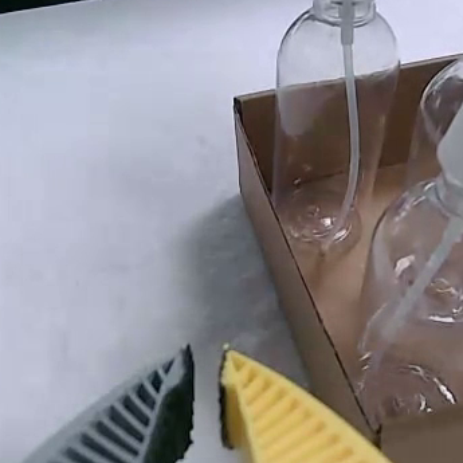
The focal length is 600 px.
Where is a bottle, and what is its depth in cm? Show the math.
Location: (337, 61)
Edges: (277, 84), (394, 88)
Apparent size = sqrt((394 - 277)^2 + (88 - 84)^2) = 117 px
True size: about 4.3 cm
Distance from the camera = focal length * true size / apparent size = 600 * 4.3 / 117 = 22.1 cm
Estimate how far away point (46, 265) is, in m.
0.28
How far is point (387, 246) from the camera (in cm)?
16.9
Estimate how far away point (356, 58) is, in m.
0.21
